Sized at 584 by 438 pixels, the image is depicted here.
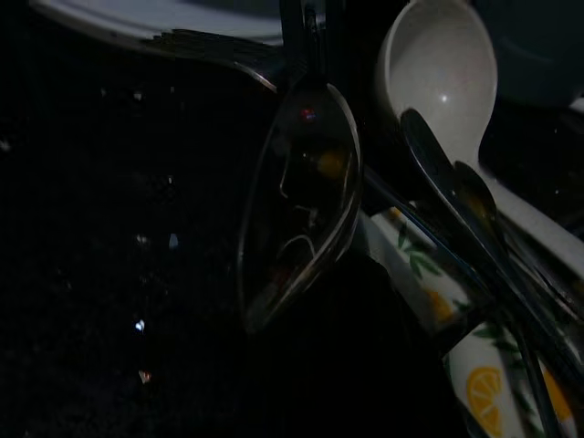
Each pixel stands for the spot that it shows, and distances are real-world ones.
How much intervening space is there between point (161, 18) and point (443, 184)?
0.19 meters

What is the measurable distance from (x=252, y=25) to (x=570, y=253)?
0.671 feet

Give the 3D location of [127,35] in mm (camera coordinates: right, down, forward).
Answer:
(-95, -104, 208)

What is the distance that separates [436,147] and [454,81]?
59 mm

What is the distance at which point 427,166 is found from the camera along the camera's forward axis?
12.4cm

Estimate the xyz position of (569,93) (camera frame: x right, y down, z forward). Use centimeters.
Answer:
(18.5, -8.4, 24.7)

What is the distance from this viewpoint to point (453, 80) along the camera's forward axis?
169 mm

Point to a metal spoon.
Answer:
[301, 228]

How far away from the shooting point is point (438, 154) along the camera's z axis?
12.8 centimetres

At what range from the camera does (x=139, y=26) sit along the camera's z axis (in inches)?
8.26

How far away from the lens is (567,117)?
26.4 cm

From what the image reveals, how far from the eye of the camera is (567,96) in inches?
9.81

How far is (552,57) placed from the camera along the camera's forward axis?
0.23 metres

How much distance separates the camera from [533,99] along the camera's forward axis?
253mm
